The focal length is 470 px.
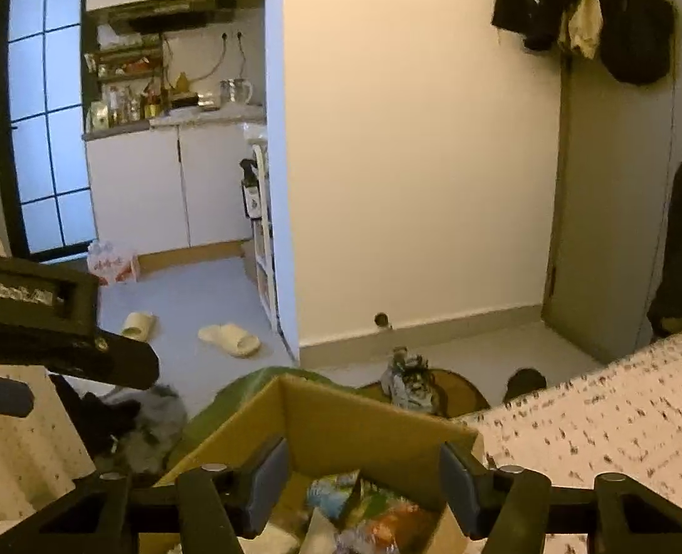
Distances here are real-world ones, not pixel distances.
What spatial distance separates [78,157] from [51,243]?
22.79 inches

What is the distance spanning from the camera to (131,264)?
2.179 m

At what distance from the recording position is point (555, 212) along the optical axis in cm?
152.9

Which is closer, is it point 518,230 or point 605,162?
point 605,162

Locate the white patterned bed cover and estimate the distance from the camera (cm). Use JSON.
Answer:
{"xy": [664, 422], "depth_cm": 37.2}

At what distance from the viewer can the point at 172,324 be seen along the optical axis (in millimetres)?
1707

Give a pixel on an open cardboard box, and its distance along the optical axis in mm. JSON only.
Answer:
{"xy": [350, 422], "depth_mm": 313}

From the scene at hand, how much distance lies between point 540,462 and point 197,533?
37.0cm

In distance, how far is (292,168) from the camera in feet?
4.058

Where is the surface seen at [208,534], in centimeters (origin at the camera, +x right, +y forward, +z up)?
(-2.1, 6.3, -4.0)

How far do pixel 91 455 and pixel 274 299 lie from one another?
820 mm

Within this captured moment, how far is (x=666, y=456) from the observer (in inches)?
13.02

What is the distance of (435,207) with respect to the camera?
139.7 cm

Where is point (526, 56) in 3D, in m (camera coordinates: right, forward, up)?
(0.581, 1.315, 0.730)

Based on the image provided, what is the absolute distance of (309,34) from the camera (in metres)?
1.127

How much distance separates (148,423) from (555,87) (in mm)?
1624

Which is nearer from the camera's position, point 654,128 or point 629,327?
point 654,128

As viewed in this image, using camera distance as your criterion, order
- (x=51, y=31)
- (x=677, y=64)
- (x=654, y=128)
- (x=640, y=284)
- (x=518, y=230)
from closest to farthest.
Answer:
(x=677, y=64), (x=654, y=128), (x=640, y=284), (x=518, y=230), (x=51, y=31)

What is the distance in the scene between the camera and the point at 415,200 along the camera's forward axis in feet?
4.503
